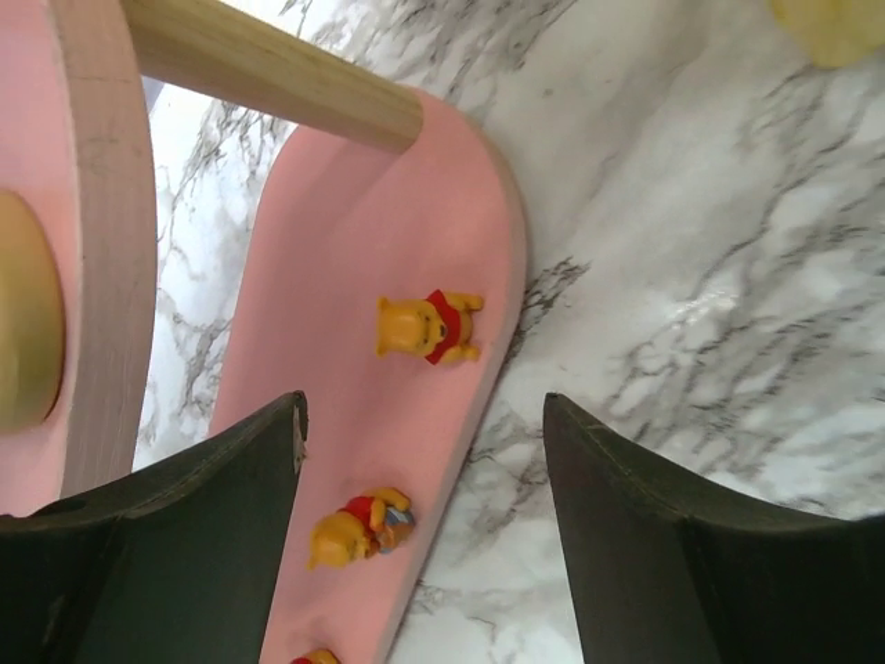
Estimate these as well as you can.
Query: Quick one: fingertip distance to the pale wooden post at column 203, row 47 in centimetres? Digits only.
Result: 13.0
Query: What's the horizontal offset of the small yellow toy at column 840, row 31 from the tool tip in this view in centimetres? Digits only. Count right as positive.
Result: +13.5
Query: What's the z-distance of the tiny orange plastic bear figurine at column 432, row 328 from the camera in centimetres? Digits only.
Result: 21.5
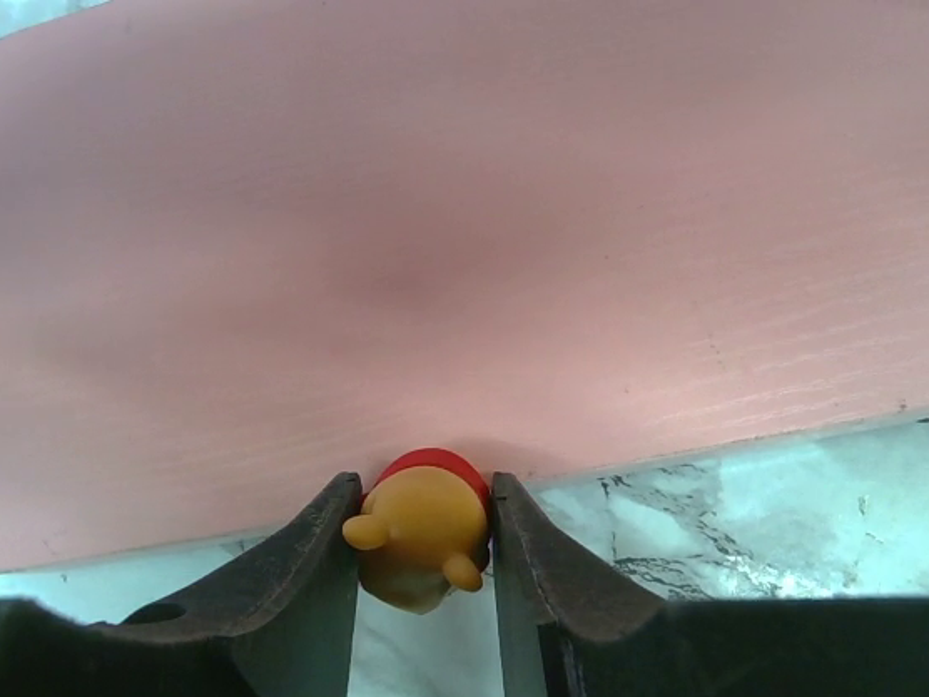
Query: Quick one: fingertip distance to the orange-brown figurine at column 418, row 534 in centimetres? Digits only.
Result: 2.5
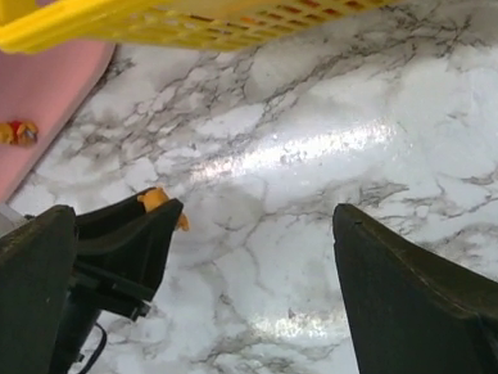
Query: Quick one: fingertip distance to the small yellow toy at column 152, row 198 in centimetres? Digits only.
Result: 30.0
